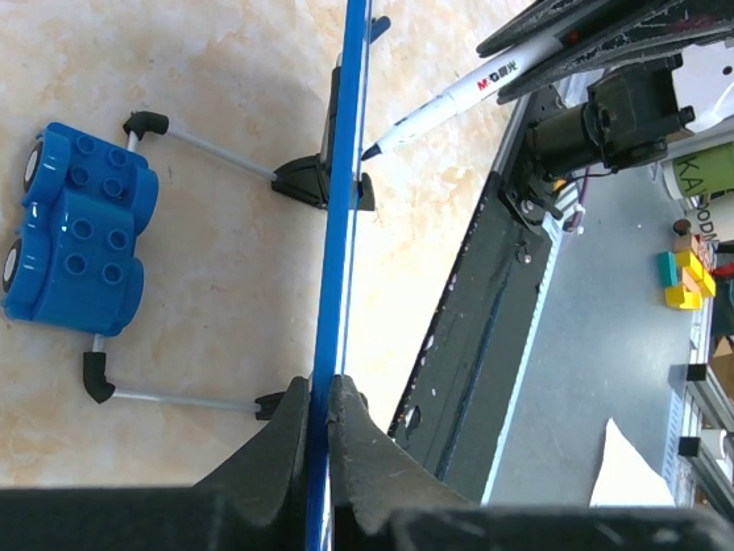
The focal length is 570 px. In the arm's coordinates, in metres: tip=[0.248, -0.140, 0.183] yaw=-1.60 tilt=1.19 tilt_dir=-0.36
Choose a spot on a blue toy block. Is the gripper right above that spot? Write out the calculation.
Blue toy block: pixel (73, 277)
Where the gripper would land: (104, 409)
Error right in the picture ≈ -0.032 m
Error up in the picture ≈ 0.053 m
Picture right, in the arm's axes = (cos(yaw), sin(yaw)) = (cos(-1.60), sin(-1.60)) = (-0.029, -1.000)
Picture up, in the arm's axes = (-sin(yaw), cos(yaw)) = (1.000, -0.029)
Move = error right × picture right + error up × picture up = -0.032 × (-0.029, -1.000) + 0.053 × (1.000, -0.029) = (0.054, 0.030) m
Goal = tip + move = (0.248, -0.140) + (0.054, 0.030) = (0.302, -0.110) m
Distance to move = √(0.054² + 0.030²) = 0.062 m
Lined up (within 0.02 m)? 0.062 ≥ 0.02, so no
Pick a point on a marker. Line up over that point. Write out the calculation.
Marker: pixel (527, 53)
Where the gripper would land: (104, 409)
Error right in the picture ≈ 0.063 m
Error up in the picture ≈ 0.112 m
Picture right, in the arm's axes = (cos(yaw), sin(yaw)) = (cos(-1.60), sin(-1.60)) = (-0.029, -1.000)
Picture up, in the arm's axes = (-sin(yaw), cos(yaw)) = (1.000, -0.029)
Move = error right × picture right + error up × picture up = 0.063 × (-0.029, -1.000) + 0.112 × (1.000, -0.029) = (0.110, -0.066) m
Goal = tip + move = (0.248, -0.140) + (0.110, -0.066) = (0.358, -0.206) m
Distance to move = √(0.110² + (-0.066)²) = 0.128 m
Already lined up (within 0.02 m)? 0.128 ≥ 0.02, so no
